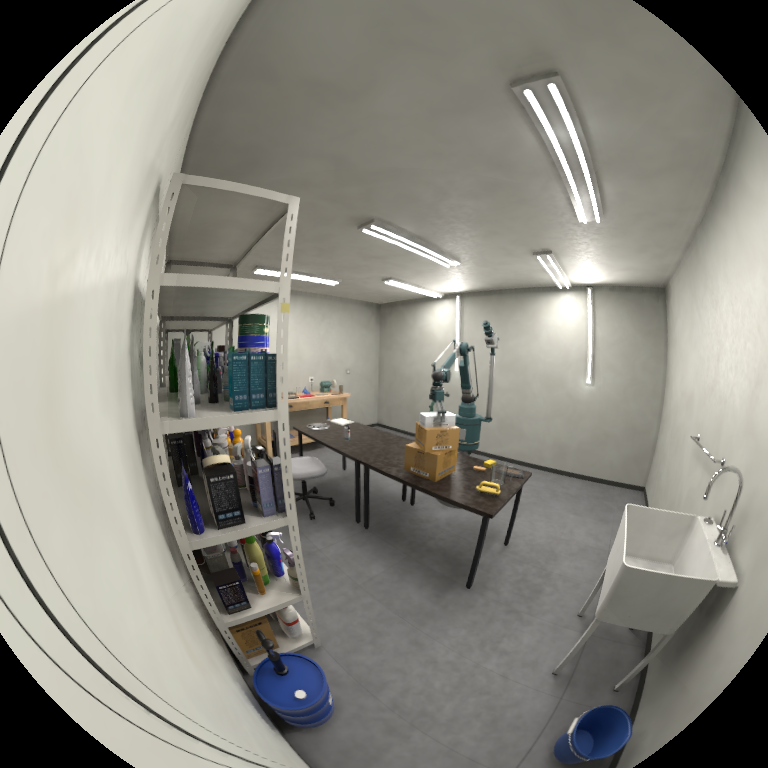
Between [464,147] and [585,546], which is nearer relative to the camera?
[464,147]

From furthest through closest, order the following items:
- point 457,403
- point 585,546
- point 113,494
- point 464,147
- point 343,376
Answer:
point 343,376 > point 457,403 > point 585,546 > point 464,147 > point 113,494

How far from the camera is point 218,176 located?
106.8cm

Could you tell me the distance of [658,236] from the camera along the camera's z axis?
112.1cm

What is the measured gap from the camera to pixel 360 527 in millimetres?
2271

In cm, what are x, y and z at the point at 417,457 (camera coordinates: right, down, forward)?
(23.6, 51.8, 188.8)

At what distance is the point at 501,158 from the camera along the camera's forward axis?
0.982 meters

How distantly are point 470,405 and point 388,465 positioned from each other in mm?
1091

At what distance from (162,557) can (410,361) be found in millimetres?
4880

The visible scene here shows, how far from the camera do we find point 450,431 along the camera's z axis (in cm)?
183.3

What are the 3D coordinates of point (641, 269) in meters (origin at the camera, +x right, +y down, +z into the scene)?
(2.659, -1.182, 1.780)

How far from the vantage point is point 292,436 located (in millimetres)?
4094

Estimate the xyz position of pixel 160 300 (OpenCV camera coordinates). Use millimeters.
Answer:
(-862, -322, 784)

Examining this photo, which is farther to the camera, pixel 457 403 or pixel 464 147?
pixel 457 403

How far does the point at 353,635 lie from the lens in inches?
43.47

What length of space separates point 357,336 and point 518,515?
4.159m

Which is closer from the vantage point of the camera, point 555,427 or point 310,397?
point 555,427

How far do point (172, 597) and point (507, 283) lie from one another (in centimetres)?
415.7

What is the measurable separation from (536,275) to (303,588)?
365.5 centimetres

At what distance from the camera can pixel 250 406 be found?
31.53 inches

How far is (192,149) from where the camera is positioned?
77.0 cm

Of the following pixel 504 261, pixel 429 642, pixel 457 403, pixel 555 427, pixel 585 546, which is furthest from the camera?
pixel 457 403

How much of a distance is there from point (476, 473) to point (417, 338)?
3415 mm
